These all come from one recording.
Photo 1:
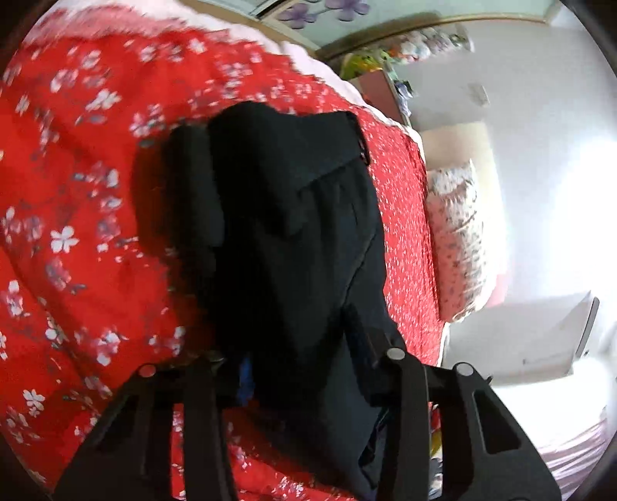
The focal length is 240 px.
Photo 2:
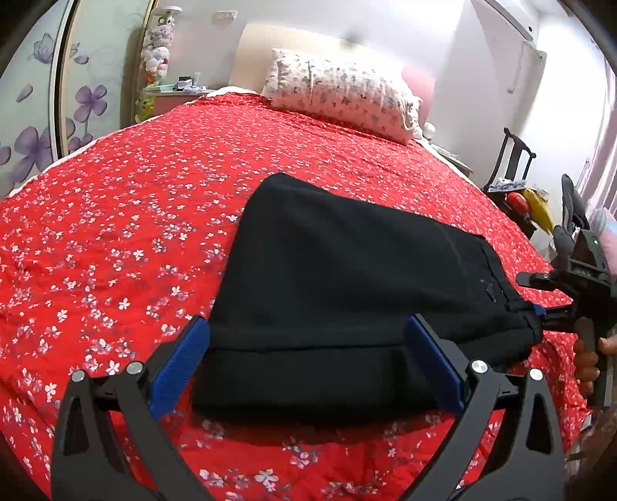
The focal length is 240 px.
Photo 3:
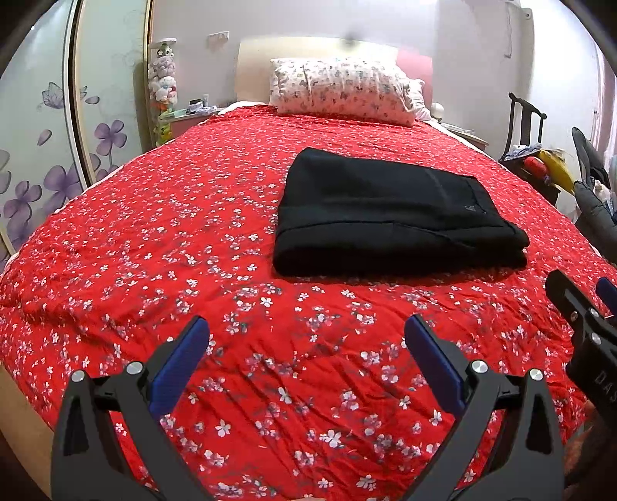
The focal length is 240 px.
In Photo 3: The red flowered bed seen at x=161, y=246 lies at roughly 0.22 m from the camera.
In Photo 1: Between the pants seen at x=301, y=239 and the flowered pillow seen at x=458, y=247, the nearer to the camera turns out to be the pants.
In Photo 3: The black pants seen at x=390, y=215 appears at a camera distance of 0.22 m.
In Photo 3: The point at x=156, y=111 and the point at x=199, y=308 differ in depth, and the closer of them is the point at x=199, y=308.
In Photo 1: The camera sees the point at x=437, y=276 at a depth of 1.02 m.
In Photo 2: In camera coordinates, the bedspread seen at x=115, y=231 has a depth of 0.18 m.
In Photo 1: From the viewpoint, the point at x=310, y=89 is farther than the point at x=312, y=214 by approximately 0.08 m.
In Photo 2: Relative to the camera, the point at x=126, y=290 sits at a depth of 0.14 m.
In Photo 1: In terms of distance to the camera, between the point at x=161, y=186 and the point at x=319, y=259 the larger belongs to the point at x=319, y=259.
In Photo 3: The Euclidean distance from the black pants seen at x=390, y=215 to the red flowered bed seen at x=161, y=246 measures 0.24 m.
